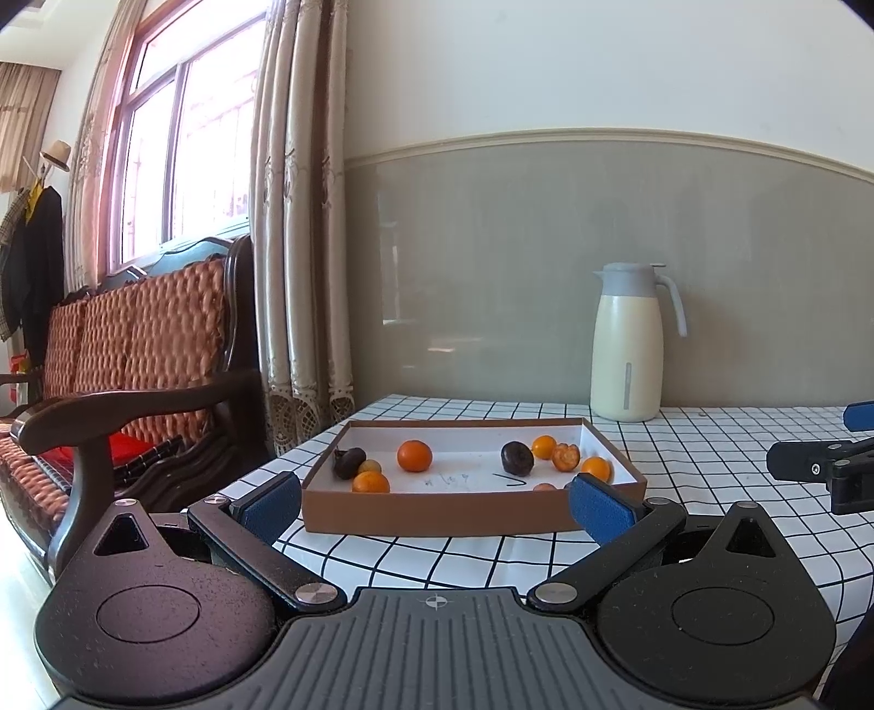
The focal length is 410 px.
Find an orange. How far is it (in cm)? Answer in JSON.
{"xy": [414, 454], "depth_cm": 49.0}
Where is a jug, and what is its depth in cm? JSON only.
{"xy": [629, 338], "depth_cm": 62.8}
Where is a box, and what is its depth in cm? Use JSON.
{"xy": [465, 496], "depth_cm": 34.9}
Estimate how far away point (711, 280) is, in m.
0.672
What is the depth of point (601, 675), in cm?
4.1
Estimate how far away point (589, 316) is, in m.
0.771
